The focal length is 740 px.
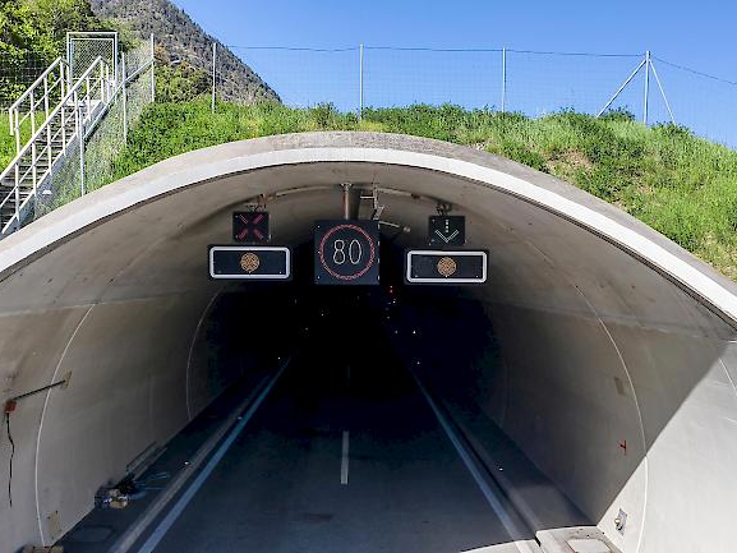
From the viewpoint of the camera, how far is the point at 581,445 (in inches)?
381

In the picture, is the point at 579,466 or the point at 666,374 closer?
the point at 666,374

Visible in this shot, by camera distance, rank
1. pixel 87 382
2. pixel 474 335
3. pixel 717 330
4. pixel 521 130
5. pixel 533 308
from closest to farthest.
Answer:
pixel 717 330
pixel 87 382
pixel 533 308
pixel 474 335
pixel 521 130

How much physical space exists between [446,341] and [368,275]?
1455cm

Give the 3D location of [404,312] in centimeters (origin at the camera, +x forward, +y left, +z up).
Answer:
(3300, -160, -160)

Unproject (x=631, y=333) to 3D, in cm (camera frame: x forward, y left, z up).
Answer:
(743, -264, -58)

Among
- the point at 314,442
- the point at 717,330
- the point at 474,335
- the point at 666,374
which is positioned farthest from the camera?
the point at 474,335

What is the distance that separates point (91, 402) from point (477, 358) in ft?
34.7

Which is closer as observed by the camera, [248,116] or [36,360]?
[36,360]

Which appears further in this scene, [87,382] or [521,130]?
[521,130]

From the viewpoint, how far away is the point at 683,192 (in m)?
19.4

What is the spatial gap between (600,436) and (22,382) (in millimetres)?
6526

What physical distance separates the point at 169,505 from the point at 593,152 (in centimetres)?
1641

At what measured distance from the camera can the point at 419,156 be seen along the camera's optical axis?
19.5ft

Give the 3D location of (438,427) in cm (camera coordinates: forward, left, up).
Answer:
(1569, -149, -320)

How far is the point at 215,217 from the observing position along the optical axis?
28.7 ft

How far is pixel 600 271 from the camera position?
710 centimetres

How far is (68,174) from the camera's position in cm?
1669

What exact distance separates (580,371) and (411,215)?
10.7 feet

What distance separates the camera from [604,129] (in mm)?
23486

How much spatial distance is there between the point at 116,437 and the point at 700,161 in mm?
17830

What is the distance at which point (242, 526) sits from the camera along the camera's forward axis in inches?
369

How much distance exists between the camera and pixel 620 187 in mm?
19849
